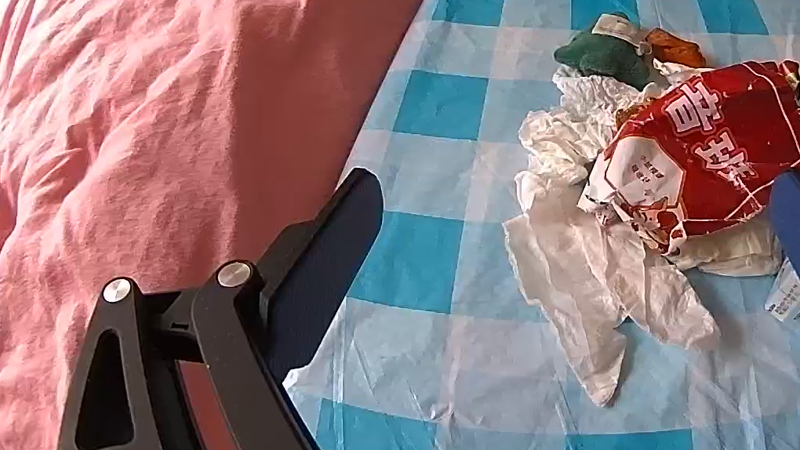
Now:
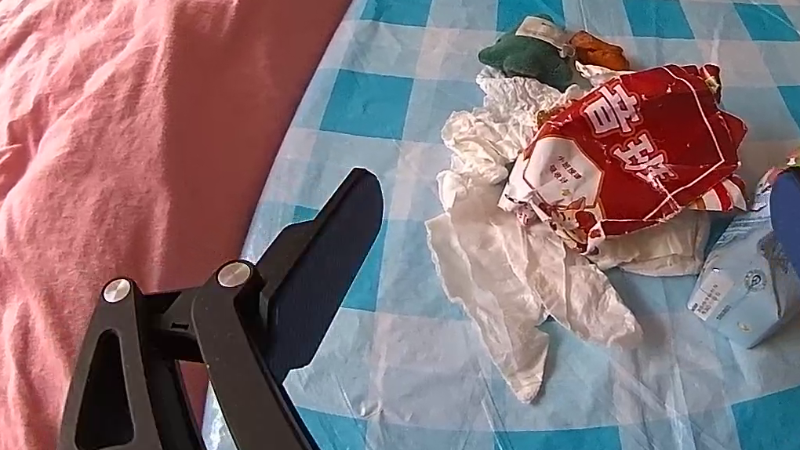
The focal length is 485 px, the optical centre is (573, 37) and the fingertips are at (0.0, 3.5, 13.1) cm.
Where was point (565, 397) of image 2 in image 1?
[640, 400]
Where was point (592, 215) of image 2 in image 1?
[674, 215]
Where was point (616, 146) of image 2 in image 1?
[698, 144]
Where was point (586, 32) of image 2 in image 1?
[661, 29]
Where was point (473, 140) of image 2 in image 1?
[551, 140]
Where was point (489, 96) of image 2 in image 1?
[566, 95]
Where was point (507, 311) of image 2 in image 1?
[585, 313]
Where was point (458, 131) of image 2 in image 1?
[535, 131]
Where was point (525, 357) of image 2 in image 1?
[602, 360]
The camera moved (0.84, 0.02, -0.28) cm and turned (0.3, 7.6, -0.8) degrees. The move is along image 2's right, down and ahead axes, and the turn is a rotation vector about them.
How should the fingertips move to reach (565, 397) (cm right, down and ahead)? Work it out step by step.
Same point in image 1: (640, 400)
Lens distortion: too large to triangulate
Depth ~ 17.2 cm
Right of the camera ~ -0.4 cm
Down from the camera ~ 16.1 cm
From the fingertips = (right, down, depth) - fingertips = (-0.4, 16.1, 17.2) - (0.0, 3.5, 13.1) = (-0.4, 12.6, 4.1) cm
Between the fingers? no
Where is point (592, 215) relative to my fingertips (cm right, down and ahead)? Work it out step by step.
Same point in image 1: (674, 215)
Lens distortion: too large to triangulate
Depth ~ 21.6 cm
Right of the camera ~ 0.9 cm
Down from the camera ~ 8.3 cm
From the fingertips = (right, down, depth) - fingertips = (0.9, 8.3, 21.6) - (0.0, 3.5, 13.1) = (0.9, 4.8, 8.5) cm
Between the fingers? no
